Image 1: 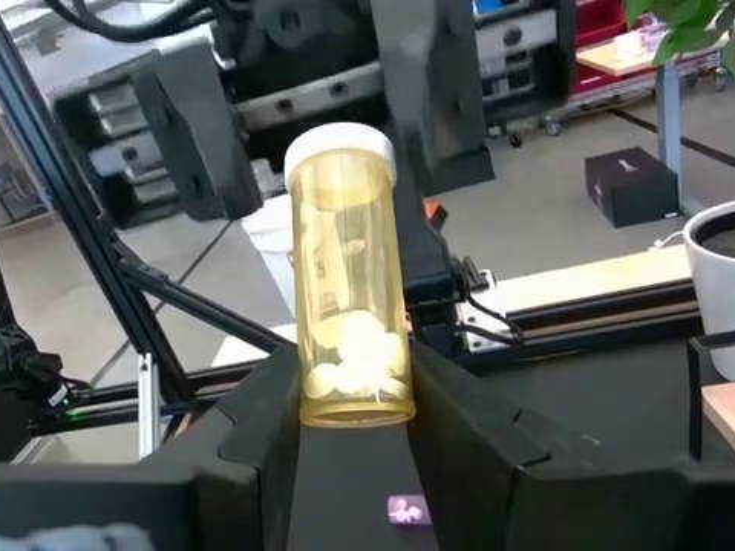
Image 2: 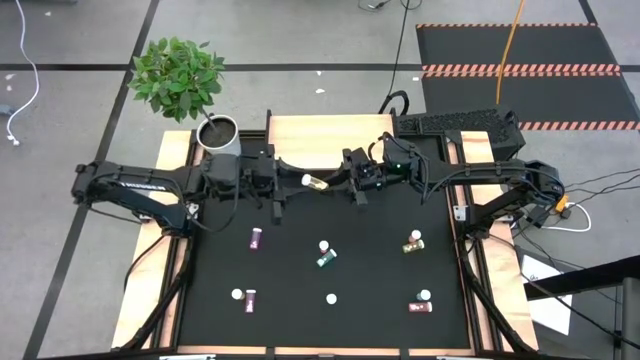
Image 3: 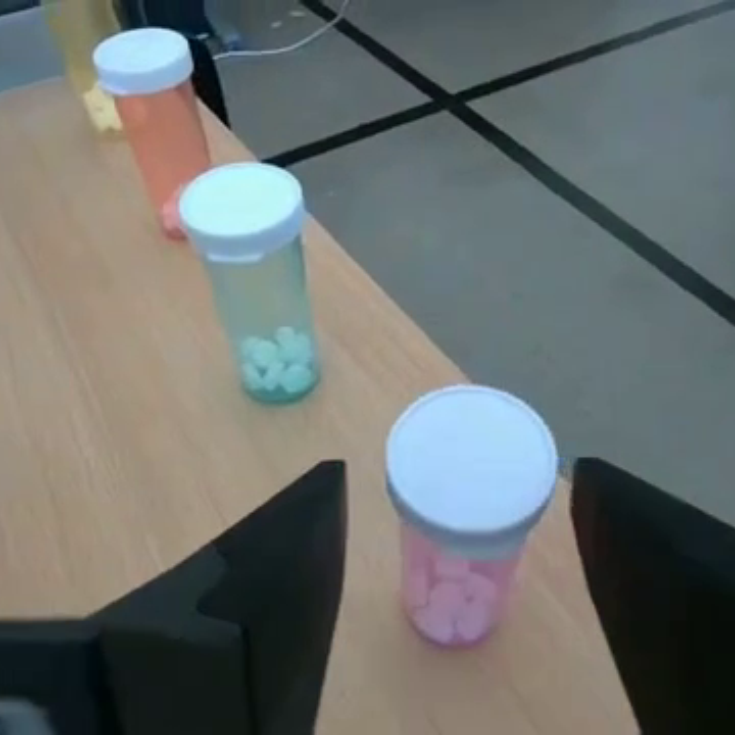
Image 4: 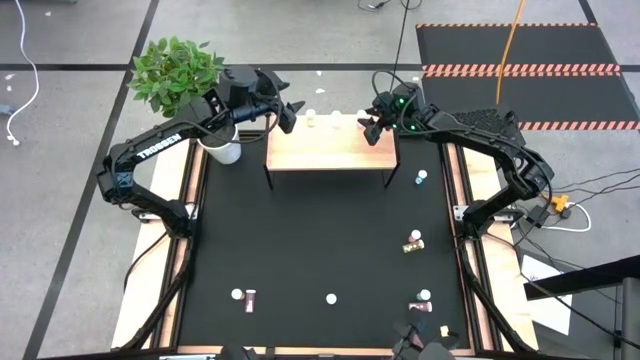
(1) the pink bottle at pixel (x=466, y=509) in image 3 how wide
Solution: 2.1 centimeters
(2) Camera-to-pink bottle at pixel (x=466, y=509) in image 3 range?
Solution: 9.5 centimeters
